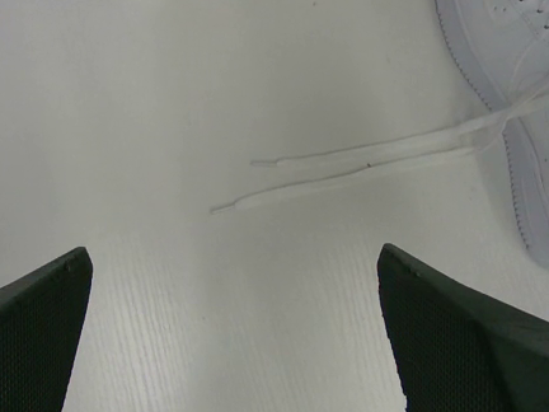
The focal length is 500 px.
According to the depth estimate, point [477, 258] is 15 inches from the camera.
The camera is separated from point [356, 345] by 15 inches.
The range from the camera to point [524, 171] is 15 inches.
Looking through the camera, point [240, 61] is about 15 inches away.
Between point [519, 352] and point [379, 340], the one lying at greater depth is point [379, 340].
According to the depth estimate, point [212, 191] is 15 inches from the camera.
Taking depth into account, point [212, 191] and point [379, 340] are 6 inches apart.
